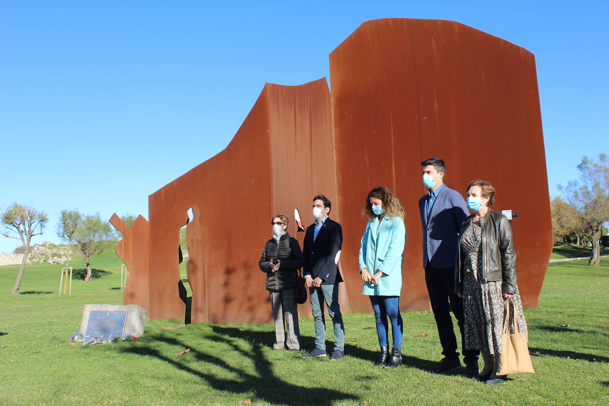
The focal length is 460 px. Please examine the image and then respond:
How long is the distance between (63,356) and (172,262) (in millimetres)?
3268

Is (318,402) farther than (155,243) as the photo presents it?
No

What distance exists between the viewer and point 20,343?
21.2 ft

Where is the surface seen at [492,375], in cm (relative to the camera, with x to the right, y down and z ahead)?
(144, 132, 351)

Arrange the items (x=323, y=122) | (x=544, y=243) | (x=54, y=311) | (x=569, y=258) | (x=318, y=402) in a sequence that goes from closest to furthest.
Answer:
(x=318, y=402)
(x=544, y=243)
(x=323, y=122)
(x=54, y=311)
(x=569, y=258)

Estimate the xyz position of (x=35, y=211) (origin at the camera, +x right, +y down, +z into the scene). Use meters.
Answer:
(-17.35, 0.56, 29.50)

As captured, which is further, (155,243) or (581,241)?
(581,241)

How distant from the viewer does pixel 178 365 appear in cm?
476

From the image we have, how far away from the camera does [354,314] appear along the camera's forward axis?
7957 millimetres

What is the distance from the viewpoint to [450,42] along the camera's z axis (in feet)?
26.1

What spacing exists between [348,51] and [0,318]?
10.1 metres

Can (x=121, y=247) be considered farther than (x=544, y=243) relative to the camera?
Yes

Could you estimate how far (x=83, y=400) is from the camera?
11.9 ft

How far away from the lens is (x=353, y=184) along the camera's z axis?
329 inches

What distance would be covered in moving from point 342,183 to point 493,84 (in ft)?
10.1

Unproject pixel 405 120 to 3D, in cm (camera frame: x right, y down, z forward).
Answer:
(176, -144, 800)

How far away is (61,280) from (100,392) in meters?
19.9

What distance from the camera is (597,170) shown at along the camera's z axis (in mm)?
32438

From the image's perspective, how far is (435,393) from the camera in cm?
334

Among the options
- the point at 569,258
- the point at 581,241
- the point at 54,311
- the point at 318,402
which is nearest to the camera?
the point at 318,402

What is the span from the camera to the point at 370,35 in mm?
8484

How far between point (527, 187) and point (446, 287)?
4212mm

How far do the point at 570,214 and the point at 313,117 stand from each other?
3019cm
